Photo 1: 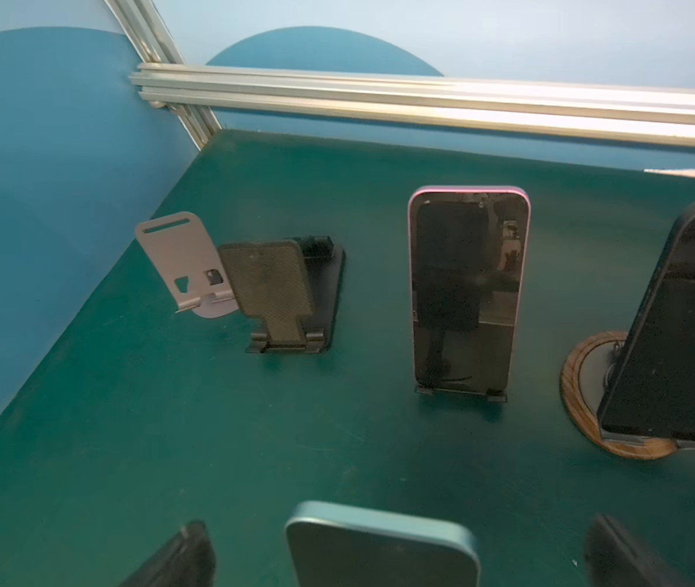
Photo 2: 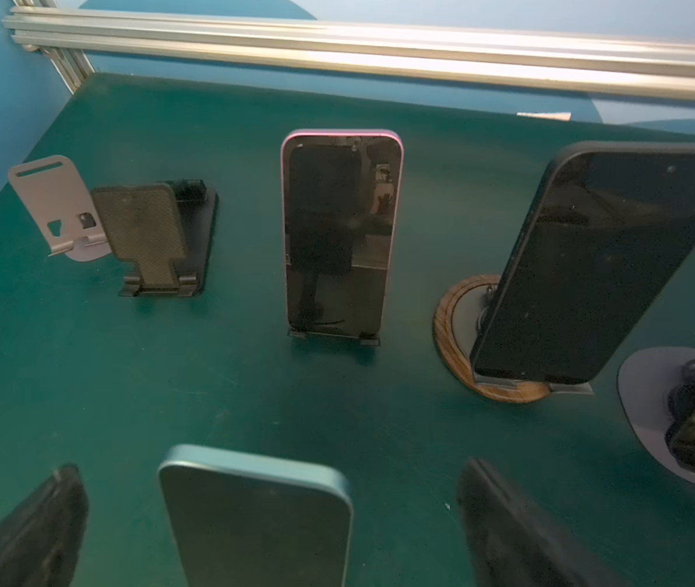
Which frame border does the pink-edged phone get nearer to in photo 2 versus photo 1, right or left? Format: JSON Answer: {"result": "left"}
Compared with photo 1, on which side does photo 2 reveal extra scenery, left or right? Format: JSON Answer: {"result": "right"}
